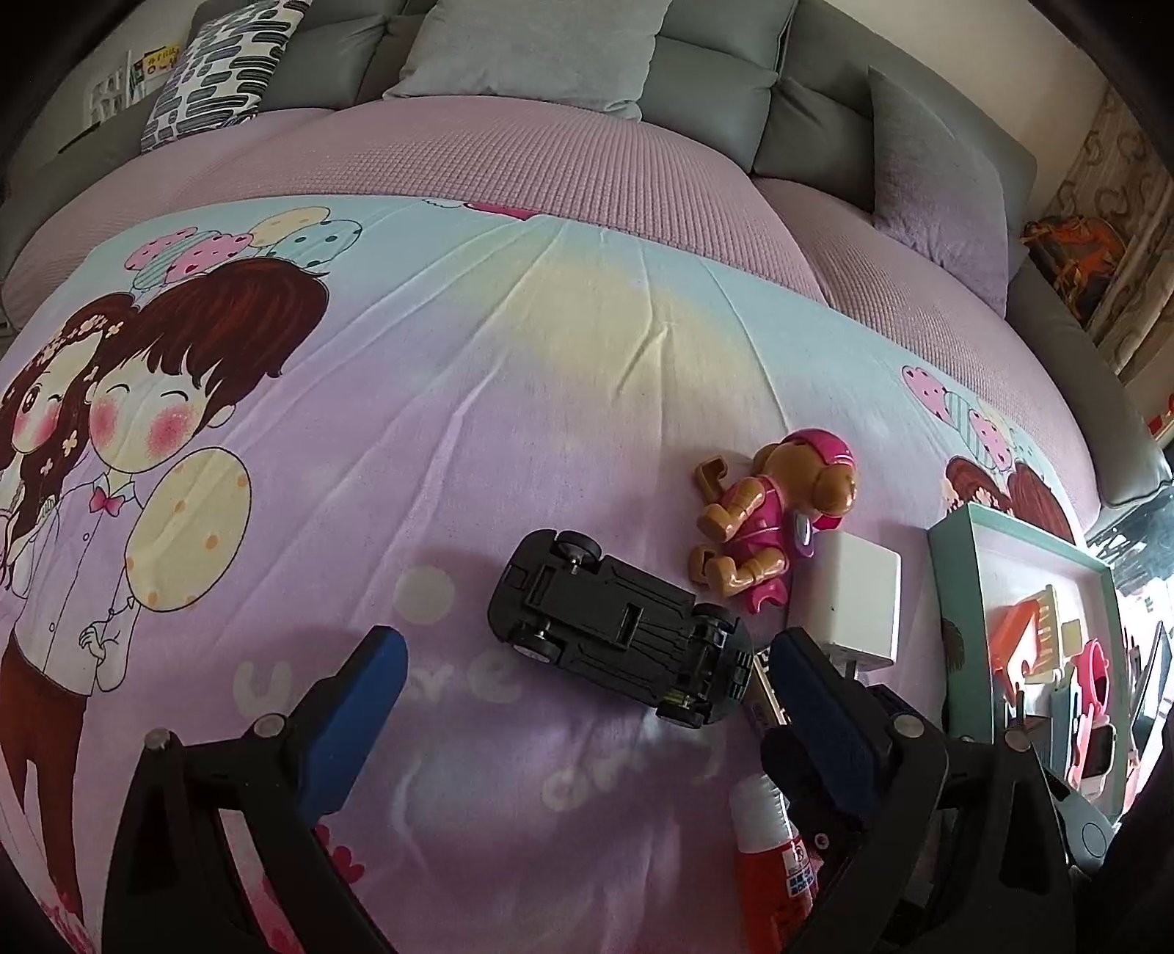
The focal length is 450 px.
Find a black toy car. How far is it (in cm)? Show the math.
Pixel: (572, 607)
Edges: (598, 684), (652, 576)
Span in the image = sqrt((652 - 598)^2 + (684 - 576)^2) = 121 px
Physical span: about 3.2 cm
Depth = focal length * physical span / span in the image = 450 * 3.2 / 121 = 11.9 cm
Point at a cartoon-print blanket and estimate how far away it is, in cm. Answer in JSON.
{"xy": [283, 425], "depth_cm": 14.0}
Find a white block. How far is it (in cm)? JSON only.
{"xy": [845, 601], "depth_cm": 13.0}
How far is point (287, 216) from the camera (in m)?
0.211
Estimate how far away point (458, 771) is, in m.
0.105
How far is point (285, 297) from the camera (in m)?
0.170
